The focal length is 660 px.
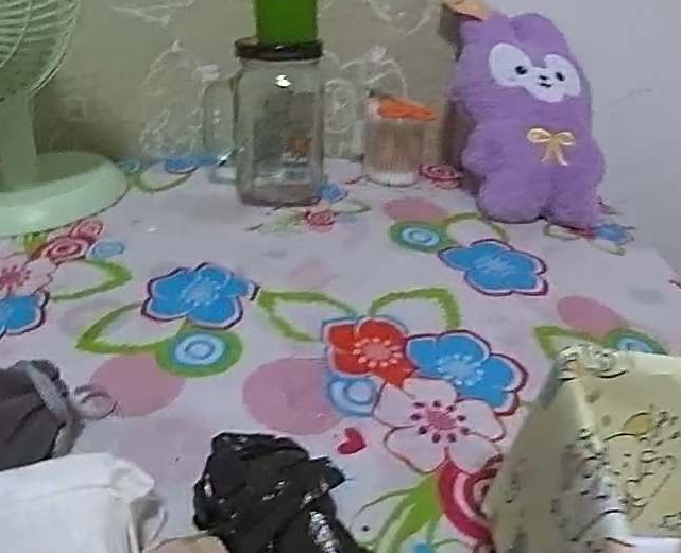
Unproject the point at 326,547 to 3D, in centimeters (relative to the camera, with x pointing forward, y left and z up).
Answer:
(21.8, 0.3, -9.5)

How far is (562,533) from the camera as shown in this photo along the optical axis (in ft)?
0.563

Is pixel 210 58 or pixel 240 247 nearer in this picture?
pixel 240 247

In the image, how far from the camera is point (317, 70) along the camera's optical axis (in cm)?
52.6

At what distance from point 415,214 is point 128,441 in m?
0.343

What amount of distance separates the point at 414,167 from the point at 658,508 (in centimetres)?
43.9

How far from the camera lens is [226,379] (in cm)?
34.6

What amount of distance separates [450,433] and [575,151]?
34.4 centimetres

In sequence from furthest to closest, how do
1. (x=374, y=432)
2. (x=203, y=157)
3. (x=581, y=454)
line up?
(x=203, y=157) > (x=374, y=432) > (x=581, y=454)

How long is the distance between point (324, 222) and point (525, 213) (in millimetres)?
179

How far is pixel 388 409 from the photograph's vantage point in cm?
33.3

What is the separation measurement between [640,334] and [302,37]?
13.21 inches

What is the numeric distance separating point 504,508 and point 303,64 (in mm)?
388

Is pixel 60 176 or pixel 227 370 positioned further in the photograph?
pixel 60 176

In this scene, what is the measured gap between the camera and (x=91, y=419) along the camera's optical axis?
0.308m

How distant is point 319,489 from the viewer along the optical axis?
227 millimetres

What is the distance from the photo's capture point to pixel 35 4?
0.399 meters

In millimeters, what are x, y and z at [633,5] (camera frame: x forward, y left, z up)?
(624, -327, 305)

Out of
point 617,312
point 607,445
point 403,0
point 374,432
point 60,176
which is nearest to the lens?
point 607,445

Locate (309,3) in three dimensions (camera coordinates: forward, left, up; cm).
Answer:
(49.9, 1.6, 22.2)

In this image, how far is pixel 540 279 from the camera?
478mm

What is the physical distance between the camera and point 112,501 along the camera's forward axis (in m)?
0.227

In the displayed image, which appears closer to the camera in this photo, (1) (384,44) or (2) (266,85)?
(2) (266,85)
